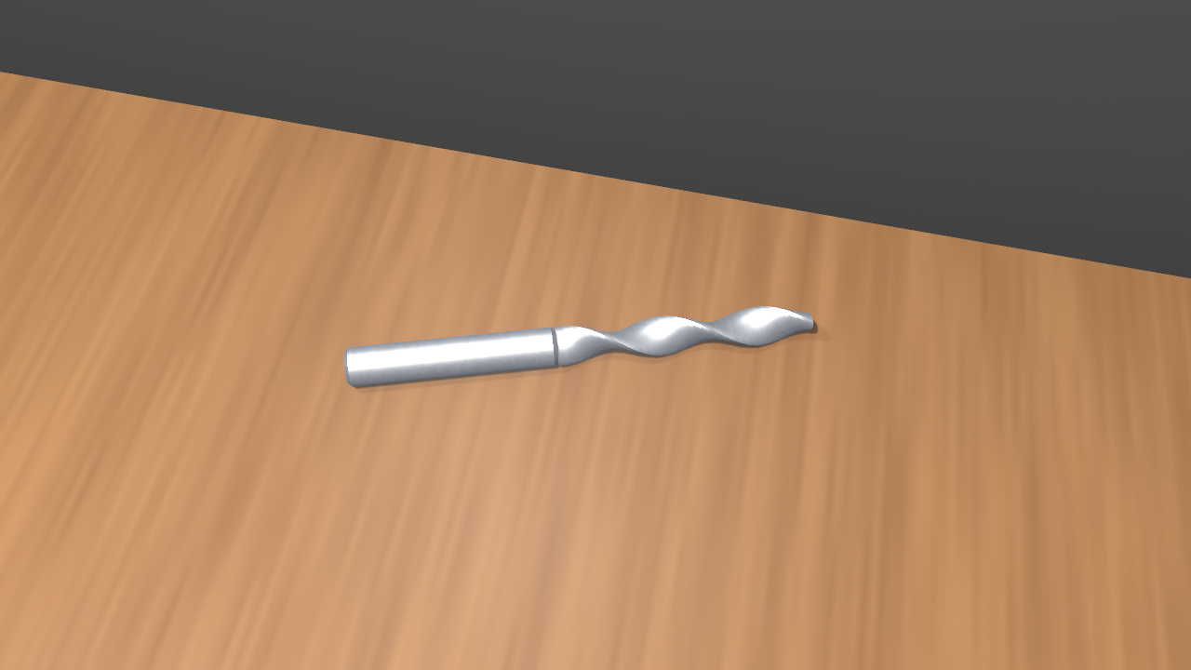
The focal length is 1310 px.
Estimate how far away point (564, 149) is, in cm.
24.6
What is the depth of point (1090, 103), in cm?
20.8
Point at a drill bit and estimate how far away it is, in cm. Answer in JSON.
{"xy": [559, 345], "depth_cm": 22.0}
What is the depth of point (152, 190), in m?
0.25
